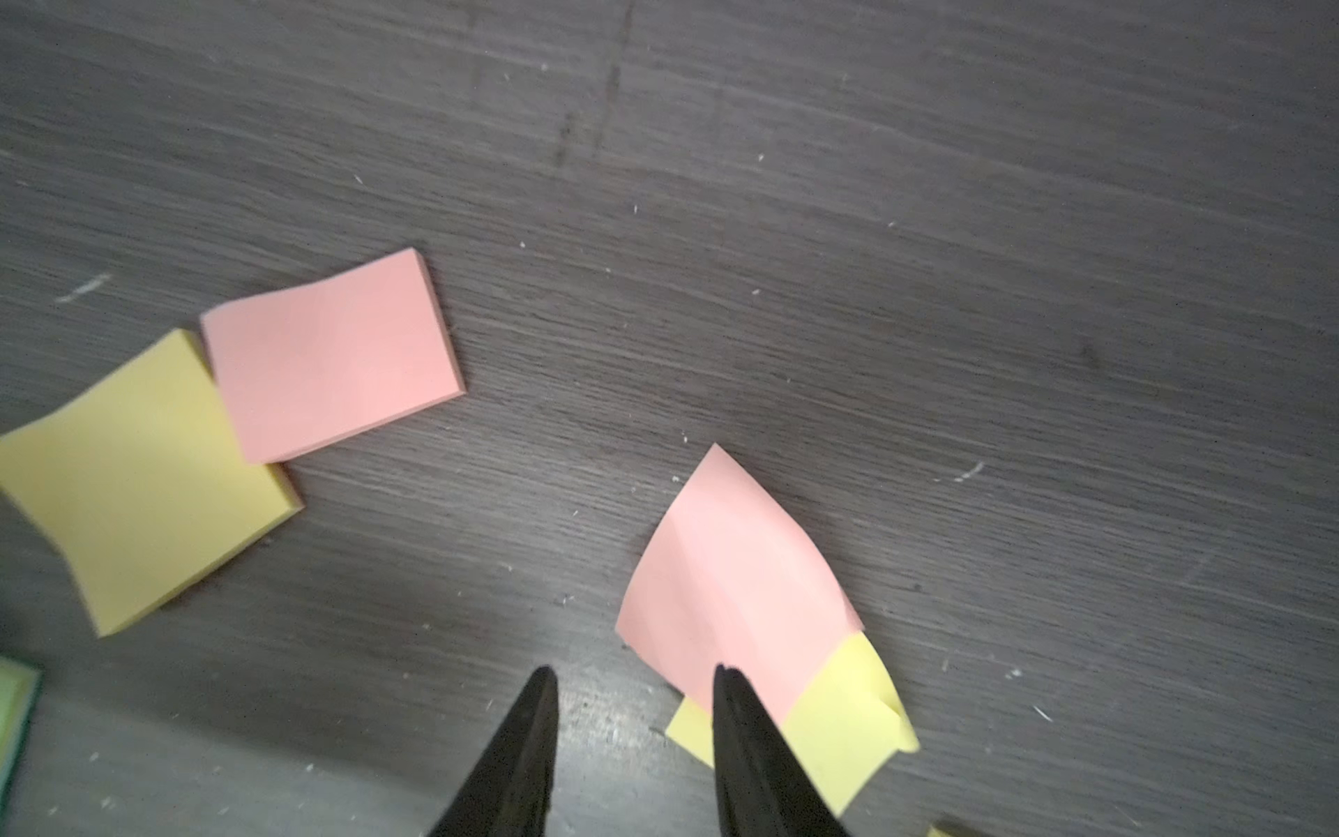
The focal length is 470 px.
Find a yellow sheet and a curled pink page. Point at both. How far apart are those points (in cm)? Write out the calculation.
Yellow sheet: at (127, 475), depth ≈ 17.1 cm
Curled pink page: at (736, 597), depth ≈ 17.2 cm
Offset in the image plane ≈ 22.6 cm
Depth offset = 17.2 − 17.1 = 0.1 cm
Distance = √(offset in the image plane² + depth offset²) = √(22.6² + 0.1²) = 22.6 cm
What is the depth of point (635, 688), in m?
0.18
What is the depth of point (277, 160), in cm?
18.0
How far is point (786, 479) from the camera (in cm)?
17.9
